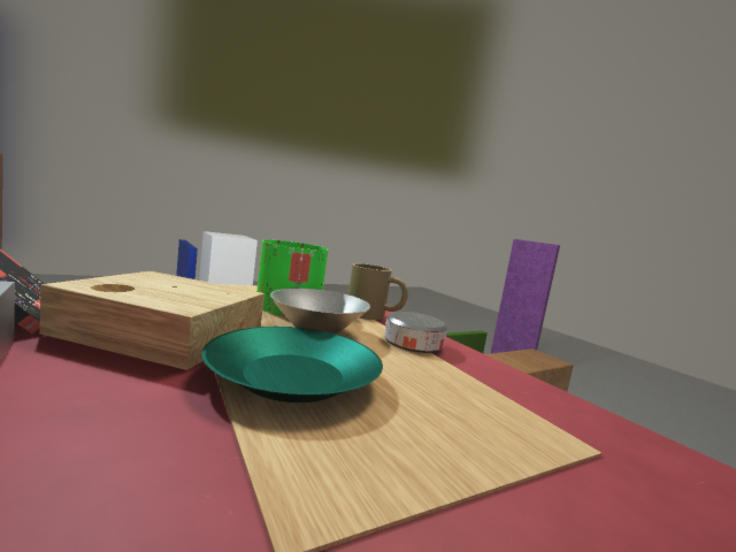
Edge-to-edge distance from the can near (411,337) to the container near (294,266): 12.5 centimetres
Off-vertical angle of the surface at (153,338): 0 deg
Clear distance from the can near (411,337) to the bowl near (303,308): 3.0 centimetres
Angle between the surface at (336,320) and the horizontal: 48 deg
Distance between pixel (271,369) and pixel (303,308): 9.7 centimetres
